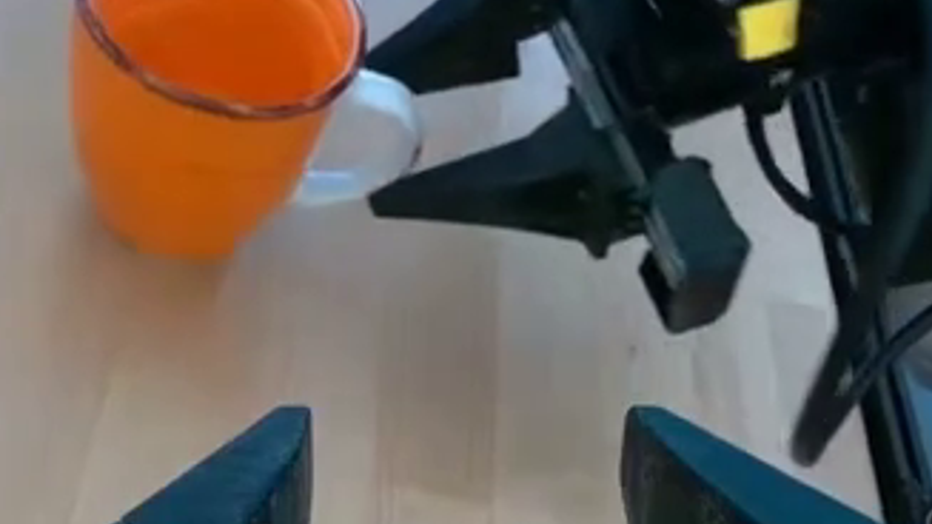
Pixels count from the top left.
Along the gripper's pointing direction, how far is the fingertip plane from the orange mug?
Approximately 231 millimetres.
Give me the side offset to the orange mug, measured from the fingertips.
Left by 68 millimetres.
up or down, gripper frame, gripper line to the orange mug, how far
Up by 19 millimetres.
